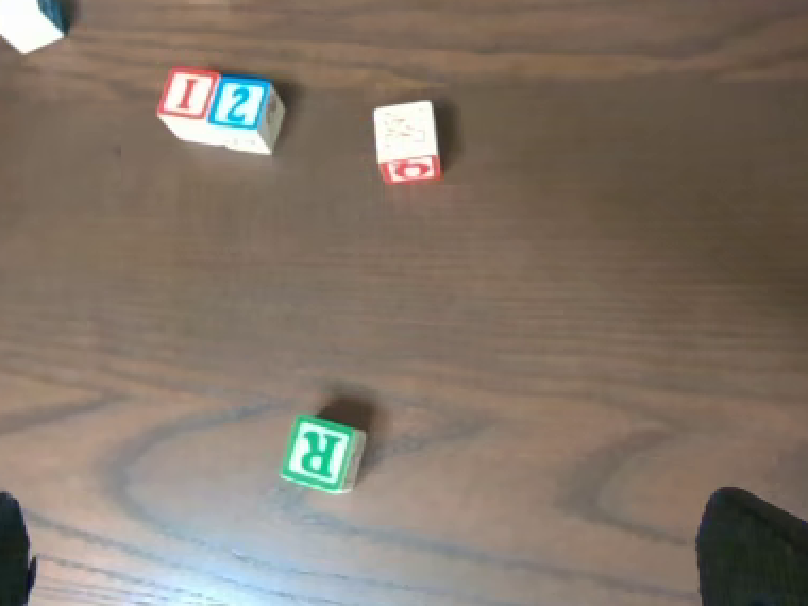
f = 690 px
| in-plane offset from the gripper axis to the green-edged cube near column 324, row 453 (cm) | left: 1.4, down: 12.5 |
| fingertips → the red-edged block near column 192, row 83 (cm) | 33.0 |
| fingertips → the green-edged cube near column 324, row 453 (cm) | 22.2 |
